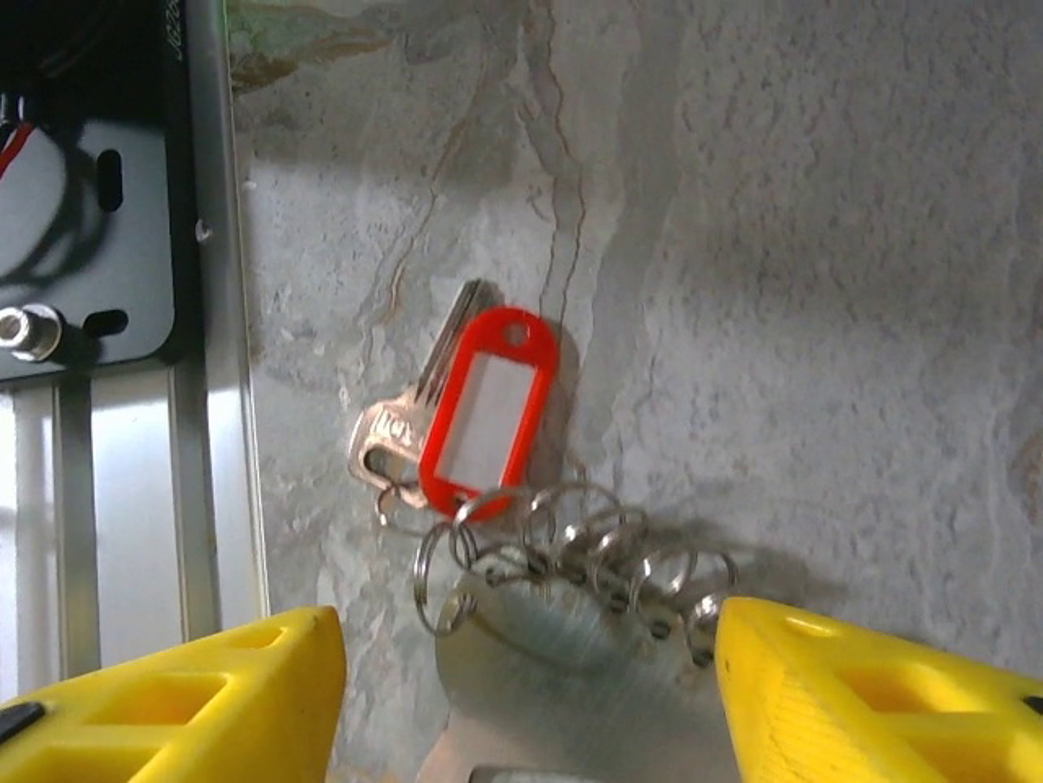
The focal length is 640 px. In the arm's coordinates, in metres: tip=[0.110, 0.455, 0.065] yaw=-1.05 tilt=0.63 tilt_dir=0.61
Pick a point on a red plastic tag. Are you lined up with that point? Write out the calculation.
Red plastic tag: at (486, 410)
Spot straight below the gripper: (543, 595)
Error right in the image ~ -0.012 m
Error up in the image ~ 0.040 m
Image right, in the arm's axes = (cos(yaw), sin(yaw)) = (cos(-1.05), sin(-1.05)) = (0.498, -0.867)
Image up, in the arm's axes = (-sin(yaw), cos(yaw)) = (0.867, 0.498)
Move = error right * image right + error up * image up = -0.012 * (0.498, -0.867) + 0.040 * (0.867, 0.498) = (0.029, 0.030) m
New position = tip + move = (0.110, 0.455) + (0.029, 0.030) = (0.139, 0.485) m
Distance to move = sqrt(0.029**2 + 0.030**2) = 0.042 m
Lined up (within 0.02 m)? 0.042 >= 0.02, so no
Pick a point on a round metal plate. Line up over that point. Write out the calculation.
Round metal plate: at (571, 661)
Spot straight below the gripper: (543, 595)
Error right in the image ~ 0.005 m
Error up in the image ~ -0.015 m
Image right, in the arm's axes = (cos(yaw), sin(yaw)) = (cos(-1.05), sin(-1.05)) = (0.498, -0.867)
Image up, in the arm's axes = (-sin(yaw), cos(yaw)) = (0.867, 0.498)
Move = error right * image right + error up * image up = 0.005 * (0.498, -0.867) + (-0.015) * (0.867, 0.498) = (-0.011, -0.012) m
New position = tip + move = (0.110, 0.455) + (-0.011, -0.012) = (0.099, 0.443) m
Distance to move = sqrt((-0.011)**2 + (-0.012)**2) = 0.016 m
Lined up to begin with (within 0.02 m)? 0.016 < 0.02, so yes
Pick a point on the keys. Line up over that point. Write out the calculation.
Keys: at (404, 428)
Spot straight below the gripper: (543, 595)
Error right in the image ~ -0.031 m
Error up in the image ~ 0.036 m
Image right, in the arm's axes = (cos(yaw), sin(yaw)) = (cos(-1.05), sin(-1.05)) = (0.498, -0.867)
Image up, in the arm's axes = (-sin(yaw), cos(yaw)) = (0.867, 0.498)
Move = error right * image right + error up * image up = -0.031 * (0.498, -0.867) + 0.036 * (0.867, 0.498) = (0.016, 0.045) m
New position = tip + move = (0.110, 0.455) + (0.016, 0.045) = (0.126, 0.500) m
Distance to move = sqrt(0.016**2 + 0.045**2) = 0.048 m
Lined up to begin with (within 0.02 m)? 0.048 >= 0.02, so no
